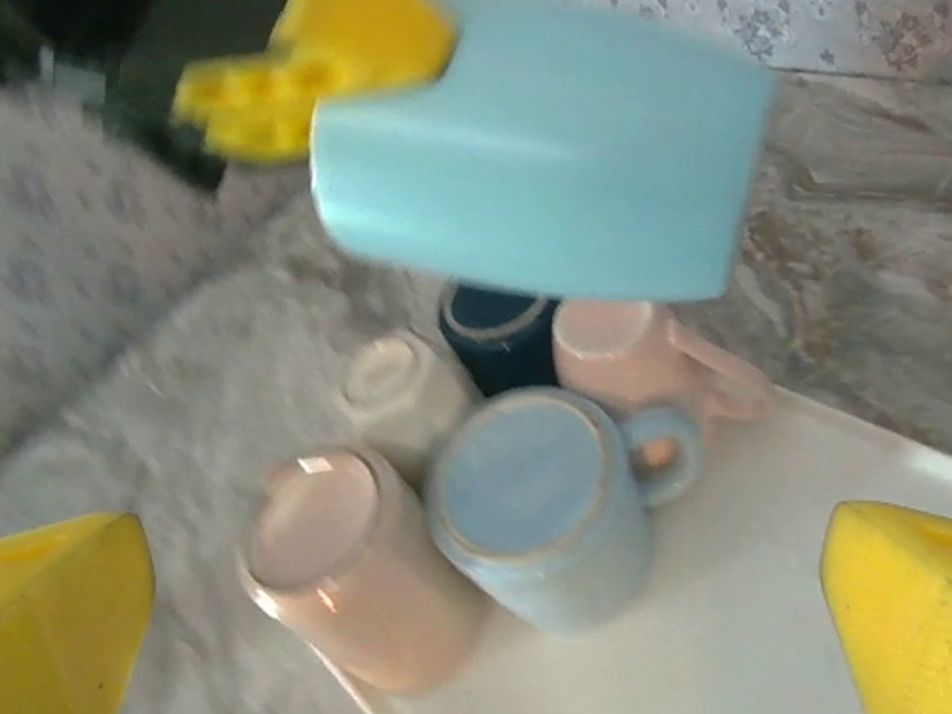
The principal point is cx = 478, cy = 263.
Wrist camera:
<question>What would the camera-frame (x right, y down, z forward) coordinates of the mug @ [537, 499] be, in centimeters, if you shifted the origin to the gripper's fingertips?</question>
<answer>(2.7, 7.4, 25.2)</answer>
<question>With axes x right, y down, z forward, give the vector in centimeters that goes from the camera to the handle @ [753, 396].</question>
<answer>(14.5, 7.1, 39.3)</answer>
